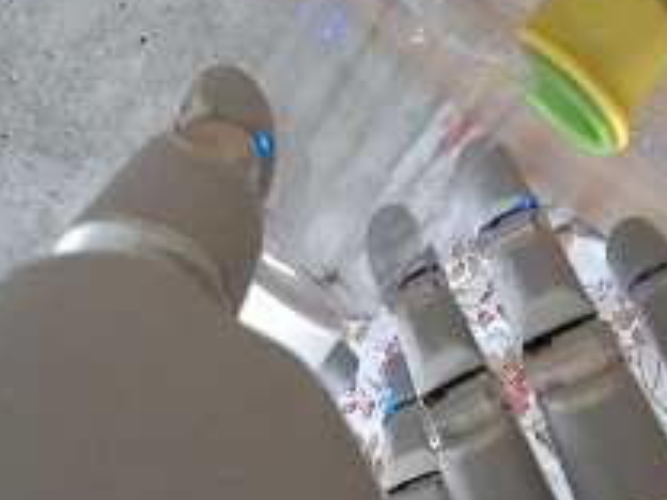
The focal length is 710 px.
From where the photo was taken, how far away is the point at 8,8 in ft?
2.40

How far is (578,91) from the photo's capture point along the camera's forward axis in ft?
0.76

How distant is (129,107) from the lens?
0.81 meters

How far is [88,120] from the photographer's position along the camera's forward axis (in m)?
0.80

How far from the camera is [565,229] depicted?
701mm

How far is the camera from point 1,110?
76.1cm

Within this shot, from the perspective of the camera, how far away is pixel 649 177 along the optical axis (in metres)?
0.39

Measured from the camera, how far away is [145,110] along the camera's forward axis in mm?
821

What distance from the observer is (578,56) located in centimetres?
22.6
